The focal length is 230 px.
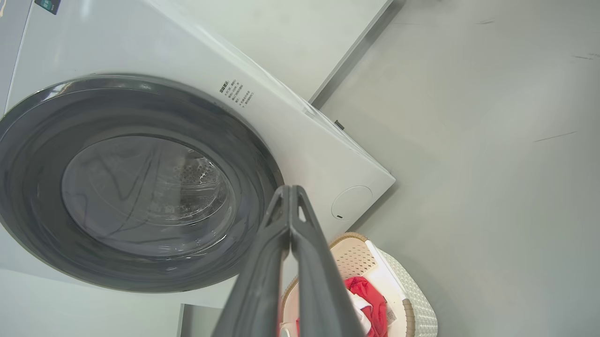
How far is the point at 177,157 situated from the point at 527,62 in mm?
704

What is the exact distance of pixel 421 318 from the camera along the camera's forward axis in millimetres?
338

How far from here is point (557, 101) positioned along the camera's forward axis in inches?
14.81

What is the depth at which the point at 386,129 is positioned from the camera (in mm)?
689

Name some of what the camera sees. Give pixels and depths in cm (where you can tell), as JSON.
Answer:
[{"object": "machine", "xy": [300, 135], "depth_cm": 42.7}, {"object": "basket", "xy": [421, 304]}, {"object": "red cloth", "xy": [370, 299], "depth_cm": 47.1}]

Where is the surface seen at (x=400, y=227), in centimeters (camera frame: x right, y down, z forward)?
(22.7, 9.3, 52.7)

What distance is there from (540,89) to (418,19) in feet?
1.779

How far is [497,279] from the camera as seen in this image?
0.357 metres

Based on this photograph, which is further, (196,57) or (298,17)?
(298,17)

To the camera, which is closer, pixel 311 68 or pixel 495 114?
pixel 495 114

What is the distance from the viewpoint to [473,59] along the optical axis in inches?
21.30

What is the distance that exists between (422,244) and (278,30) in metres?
0.818

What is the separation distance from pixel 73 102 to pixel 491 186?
670mm

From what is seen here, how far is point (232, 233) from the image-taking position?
50.6 centimetres

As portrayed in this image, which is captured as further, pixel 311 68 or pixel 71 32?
pixel 311 68

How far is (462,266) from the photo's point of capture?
0.402m

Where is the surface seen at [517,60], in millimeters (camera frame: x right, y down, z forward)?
(445, -261, 456)

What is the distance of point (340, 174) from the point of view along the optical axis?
1.630ft
